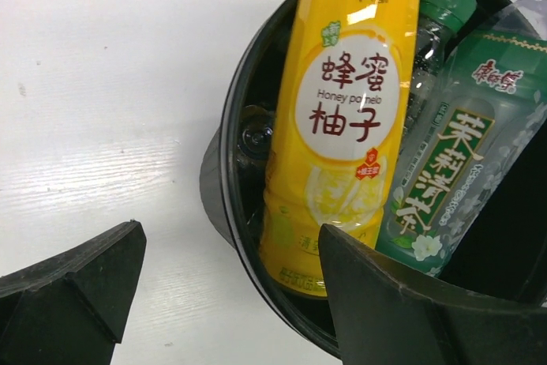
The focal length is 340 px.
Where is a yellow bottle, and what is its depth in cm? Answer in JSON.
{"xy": [348, 64], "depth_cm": 14.6}
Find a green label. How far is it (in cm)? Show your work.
Position in the image: (462, 133)
Edges: (412, 231), (477, 115)
Size in the image = sqrt((477 - 412)**2 + (231 - 115)**2) = 133 px
Physical size ~ 8.0 cm
Depth = focal length * physical size / size in the image = 340 * 8.0 / 133 = 20.5 cm
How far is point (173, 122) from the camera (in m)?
0.422
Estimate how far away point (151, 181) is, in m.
0.414
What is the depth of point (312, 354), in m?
0.465
